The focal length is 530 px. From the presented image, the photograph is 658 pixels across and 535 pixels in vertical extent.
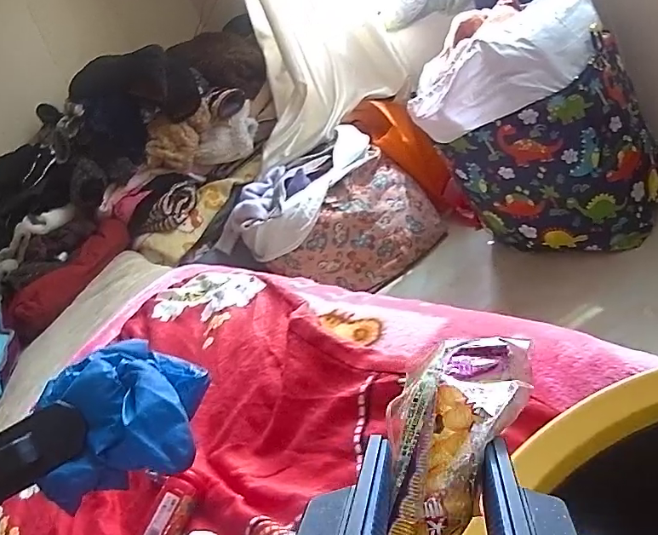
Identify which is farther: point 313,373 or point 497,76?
point 497,76

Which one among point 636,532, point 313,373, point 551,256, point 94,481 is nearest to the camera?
point 94,481

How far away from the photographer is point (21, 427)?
0.142 m

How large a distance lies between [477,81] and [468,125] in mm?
104

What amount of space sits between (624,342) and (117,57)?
1.952 m

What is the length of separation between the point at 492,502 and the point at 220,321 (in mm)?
517

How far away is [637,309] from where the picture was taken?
0.955 metres

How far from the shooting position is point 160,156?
1.749 meters

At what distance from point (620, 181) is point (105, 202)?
1.602m

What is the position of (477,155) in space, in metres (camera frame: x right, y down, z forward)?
(0.337, -0.267, 1.169)

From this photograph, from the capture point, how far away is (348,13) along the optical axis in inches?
65.21

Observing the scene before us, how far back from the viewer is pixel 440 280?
144.2 centimetres

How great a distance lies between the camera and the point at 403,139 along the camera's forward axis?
1.608 metres

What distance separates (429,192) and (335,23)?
2.281 feet

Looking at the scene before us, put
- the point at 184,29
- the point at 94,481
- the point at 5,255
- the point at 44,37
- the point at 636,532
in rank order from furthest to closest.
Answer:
the point at 184,29
the point at 44,37
the point at 5,255
the point at 636,532
the point at 94,481

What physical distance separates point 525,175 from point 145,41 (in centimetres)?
211.3

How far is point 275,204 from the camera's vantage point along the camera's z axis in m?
1.489

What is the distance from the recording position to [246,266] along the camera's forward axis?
163.0 cm

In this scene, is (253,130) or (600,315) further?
(253,130)

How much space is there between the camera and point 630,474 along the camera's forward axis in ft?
0.715

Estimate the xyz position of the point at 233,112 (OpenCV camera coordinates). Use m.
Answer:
(-0.356, -0.554, 1.800)

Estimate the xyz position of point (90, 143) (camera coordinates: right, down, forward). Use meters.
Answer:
(-0.875, -0.455, 1.715)

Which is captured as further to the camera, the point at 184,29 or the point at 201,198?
the point at 184,29
